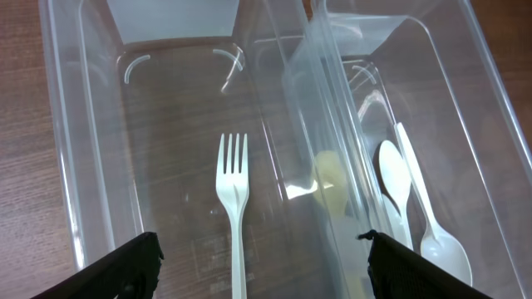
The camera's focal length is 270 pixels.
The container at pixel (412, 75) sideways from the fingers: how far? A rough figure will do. Should be 14 cm to the right.
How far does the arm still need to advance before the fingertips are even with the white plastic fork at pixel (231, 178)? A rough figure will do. 12 cm ahead.
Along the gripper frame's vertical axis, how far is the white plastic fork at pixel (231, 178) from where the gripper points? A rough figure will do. You'd move 5 cm down.
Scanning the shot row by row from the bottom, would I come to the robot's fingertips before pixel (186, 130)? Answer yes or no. Yes.
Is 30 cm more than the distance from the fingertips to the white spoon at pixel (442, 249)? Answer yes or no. yes
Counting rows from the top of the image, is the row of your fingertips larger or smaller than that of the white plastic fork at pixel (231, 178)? The row number is larger for the fingertips.
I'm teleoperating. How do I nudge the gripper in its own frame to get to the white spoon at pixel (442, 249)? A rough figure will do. Shift 17 cm to the right, 13 cm down and 12 cm forward.
